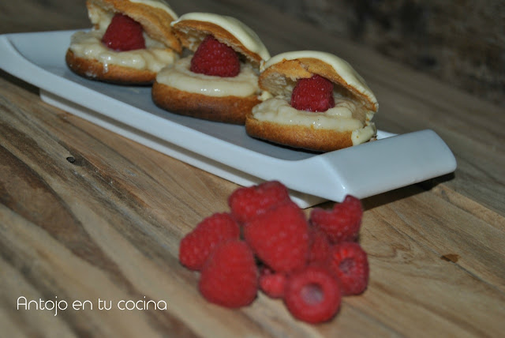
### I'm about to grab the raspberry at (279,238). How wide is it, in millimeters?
I'd say 21 millimeters.

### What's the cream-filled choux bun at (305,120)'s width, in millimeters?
Somewhere near 54 millimeters.

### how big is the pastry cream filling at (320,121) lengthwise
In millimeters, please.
About 56 millimeters.

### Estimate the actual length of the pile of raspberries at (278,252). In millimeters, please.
About 67 millimeters, I think.

